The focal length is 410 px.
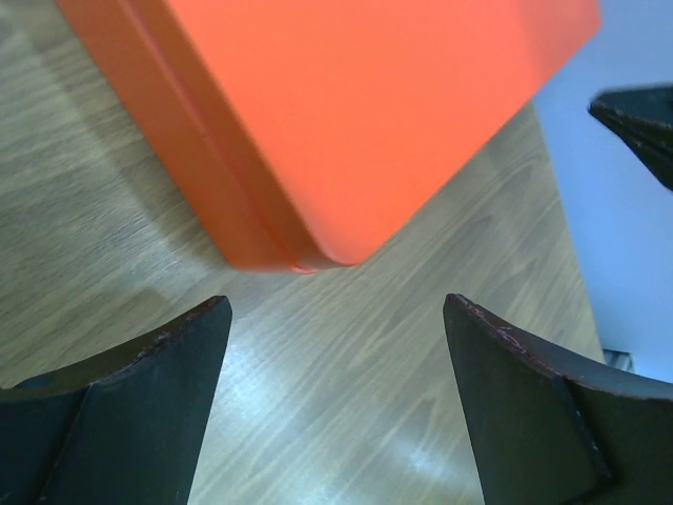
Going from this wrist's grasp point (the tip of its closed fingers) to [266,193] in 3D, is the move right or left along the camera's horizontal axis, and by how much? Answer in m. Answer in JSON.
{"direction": "left", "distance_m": 0.022}

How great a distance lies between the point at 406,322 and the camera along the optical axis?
0.885 feet

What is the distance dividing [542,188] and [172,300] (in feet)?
1.187

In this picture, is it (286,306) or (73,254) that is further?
(286,306)

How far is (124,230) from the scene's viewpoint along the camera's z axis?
164mm

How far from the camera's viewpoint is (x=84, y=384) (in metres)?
0.072

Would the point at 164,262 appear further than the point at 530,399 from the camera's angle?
Yes

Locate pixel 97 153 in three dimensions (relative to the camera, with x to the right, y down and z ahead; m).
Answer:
(-0.094, -0.040, 0.158)

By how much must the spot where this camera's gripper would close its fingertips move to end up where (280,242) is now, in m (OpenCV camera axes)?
(-0.019, -0.022, -0.005)

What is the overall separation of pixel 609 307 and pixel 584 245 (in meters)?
0.097

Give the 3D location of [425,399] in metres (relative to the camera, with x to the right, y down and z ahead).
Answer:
(0.058, 0.098, 0.280)

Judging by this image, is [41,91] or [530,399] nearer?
[530,399]

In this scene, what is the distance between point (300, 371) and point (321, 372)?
0.046ft

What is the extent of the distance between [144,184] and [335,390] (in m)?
0.145

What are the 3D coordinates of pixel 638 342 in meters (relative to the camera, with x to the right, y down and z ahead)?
(0.390, 0.113, 0.531)

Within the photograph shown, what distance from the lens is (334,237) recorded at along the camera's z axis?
0.444ft

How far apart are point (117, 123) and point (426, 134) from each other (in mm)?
124

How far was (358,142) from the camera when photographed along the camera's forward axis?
144 mm

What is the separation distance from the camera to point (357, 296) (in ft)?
0.795

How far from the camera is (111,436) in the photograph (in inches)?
2.94

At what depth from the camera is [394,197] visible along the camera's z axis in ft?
0.502

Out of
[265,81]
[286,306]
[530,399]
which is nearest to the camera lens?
[530,399]

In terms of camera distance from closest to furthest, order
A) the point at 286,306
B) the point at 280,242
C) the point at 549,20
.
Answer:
1. the point at 280,242
2. the point at 286,306
3. the point at 549,20

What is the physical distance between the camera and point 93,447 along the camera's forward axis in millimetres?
69

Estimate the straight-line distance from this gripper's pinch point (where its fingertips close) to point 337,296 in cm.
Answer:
8.4

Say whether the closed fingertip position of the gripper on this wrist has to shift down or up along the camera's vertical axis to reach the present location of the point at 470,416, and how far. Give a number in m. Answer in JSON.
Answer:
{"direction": "down", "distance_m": 0.029}

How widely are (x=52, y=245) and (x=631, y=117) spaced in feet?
0.997
